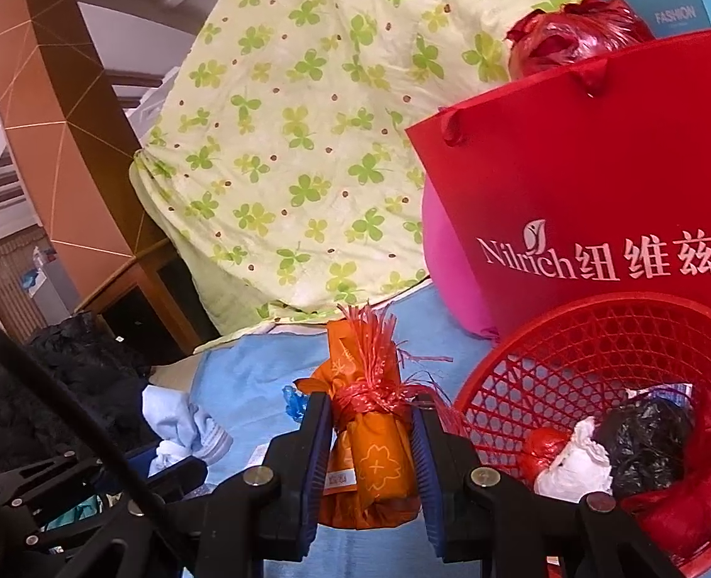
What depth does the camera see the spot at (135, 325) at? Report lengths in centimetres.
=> About 125.0 cm
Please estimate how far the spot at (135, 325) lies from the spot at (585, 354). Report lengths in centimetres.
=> About 139.1 cm
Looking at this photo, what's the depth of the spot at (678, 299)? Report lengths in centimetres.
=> About 22.2 cm
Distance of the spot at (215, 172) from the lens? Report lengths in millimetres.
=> About 1186 mm
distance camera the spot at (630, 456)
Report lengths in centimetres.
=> About 19.2 cm
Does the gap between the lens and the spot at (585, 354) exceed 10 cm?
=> Yes
